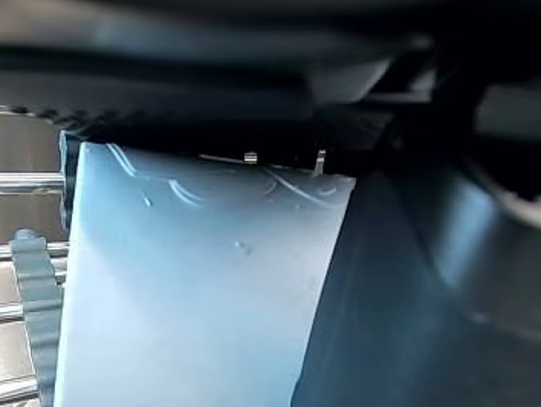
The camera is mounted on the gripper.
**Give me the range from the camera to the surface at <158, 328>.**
about 7.4 centimeters

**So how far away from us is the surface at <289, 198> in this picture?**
about 7.9 centimeters

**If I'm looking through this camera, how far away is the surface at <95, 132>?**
about 6.8 centimeters

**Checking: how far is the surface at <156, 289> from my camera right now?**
about 7.3 centimeters

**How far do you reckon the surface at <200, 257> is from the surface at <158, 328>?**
about 1.4 centimeters

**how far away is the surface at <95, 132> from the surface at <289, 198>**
about 3.3 centimeters

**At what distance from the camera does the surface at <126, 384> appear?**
about 7.4 centimeters

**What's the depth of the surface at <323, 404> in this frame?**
about 6.3 centimeters

